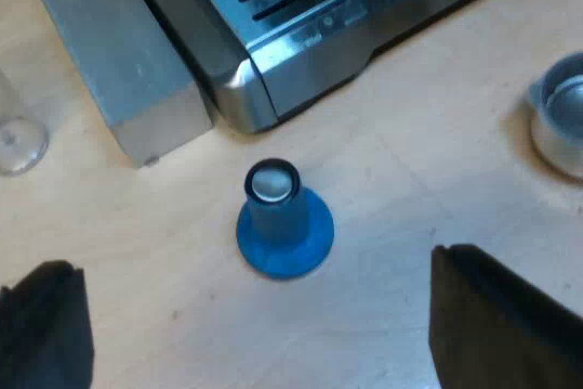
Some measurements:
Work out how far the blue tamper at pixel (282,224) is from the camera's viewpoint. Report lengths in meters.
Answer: 0.300
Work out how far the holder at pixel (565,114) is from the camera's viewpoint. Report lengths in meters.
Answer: 0.343
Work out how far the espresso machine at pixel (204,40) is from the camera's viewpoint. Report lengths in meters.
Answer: 0.348
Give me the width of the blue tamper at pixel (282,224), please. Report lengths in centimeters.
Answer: 4.9
